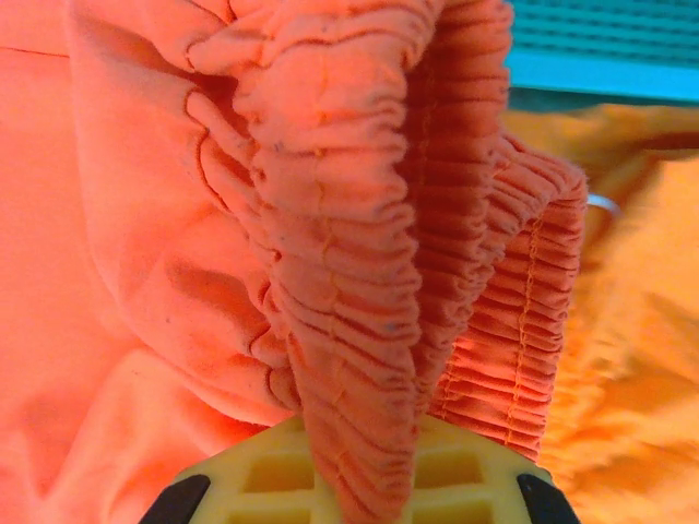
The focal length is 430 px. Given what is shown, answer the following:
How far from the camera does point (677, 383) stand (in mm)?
229

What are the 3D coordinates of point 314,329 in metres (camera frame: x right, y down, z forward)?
(-0.005, 0.009, 0.064)

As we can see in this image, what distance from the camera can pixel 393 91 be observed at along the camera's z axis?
0.182 feet

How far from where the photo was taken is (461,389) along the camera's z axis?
0.419 ft

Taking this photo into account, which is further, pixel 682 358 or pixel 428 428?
pixel 682 358

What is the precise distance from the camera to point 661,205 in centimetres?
21.3

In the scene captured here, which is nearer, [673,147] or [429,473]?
[429,473]

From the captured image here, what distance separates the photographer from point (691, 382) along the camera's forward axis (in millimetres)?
228

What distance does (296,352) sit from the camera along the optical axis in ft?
0.220

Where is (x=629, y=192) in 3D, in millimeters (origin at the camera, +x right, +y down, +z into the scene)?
(141, -37, 214)

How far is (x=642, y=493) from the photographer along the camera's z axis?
0.751 feet

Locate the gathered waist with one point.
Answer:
[360,218]

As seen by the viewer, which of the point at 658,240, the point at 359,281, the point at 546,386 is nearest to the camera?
the point at 359,281

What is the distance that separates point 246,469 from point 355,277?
0.034 metres

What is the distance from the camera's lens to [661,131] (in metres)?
0.235

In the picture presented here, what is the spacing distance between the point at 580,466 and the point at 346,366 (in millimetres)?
232
